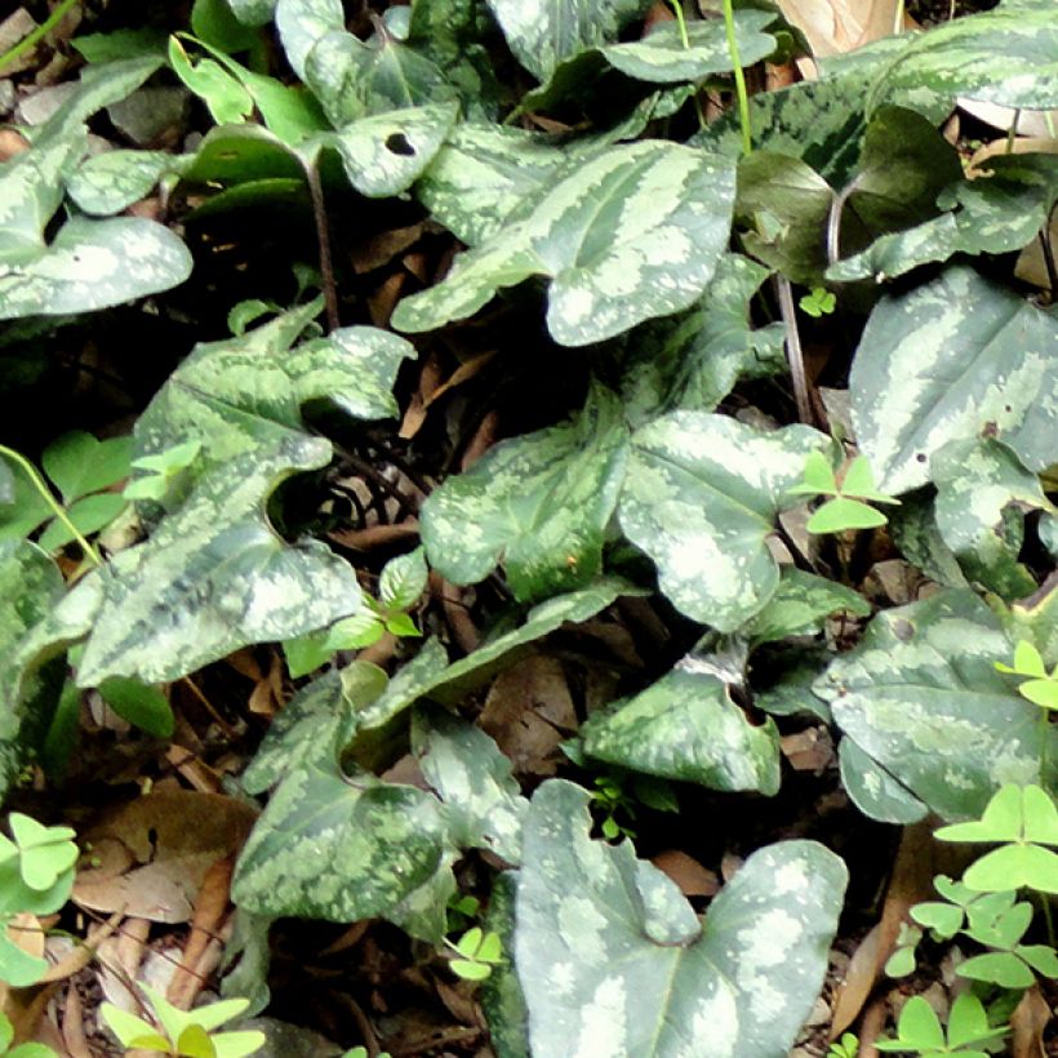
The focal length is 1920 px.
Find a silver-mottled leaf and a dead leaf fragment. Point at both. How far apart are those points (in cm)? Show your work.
Silver-mottled leaf: pixel (600, 247), depth ≈ 53.3 cm
Dead leaf fragment: pixel (160, 853), depth ≈ 54.9 cm
Offset across the image ≈ 21.2 cm
Depth offset = 54.9 - 53.3 = 1.6 cm
Distance = √(offset across the image² + depth offset²) = √(21.2² + 1.6²) = 21.3 cm
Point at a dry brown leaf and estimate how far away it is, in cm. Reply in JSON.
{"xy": [889, 924], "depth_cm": 51.5}
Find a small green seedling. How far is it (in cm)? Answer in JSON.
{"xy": [367, 619], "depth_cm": 50.7}
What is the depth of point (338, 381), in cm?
53.6
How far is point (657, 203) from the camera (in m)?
0.536
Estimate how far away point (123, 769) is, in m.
0.565
